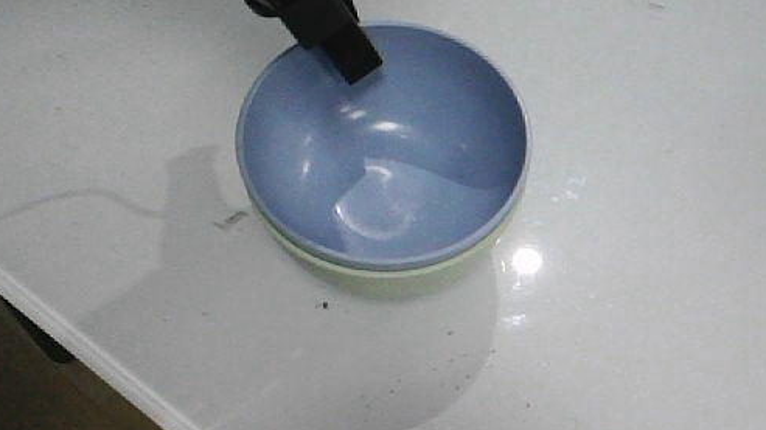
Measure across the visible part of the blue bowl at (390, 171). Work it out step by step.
Real size ≈ 13.2 cm
Opposite edges: (238, 148), (527, 148)
Apparent size = 527 - 238 = 289 px
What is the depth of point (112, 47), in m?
0.473
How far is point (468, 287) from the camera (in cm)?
39.7
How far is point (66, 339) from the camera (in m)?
0.377
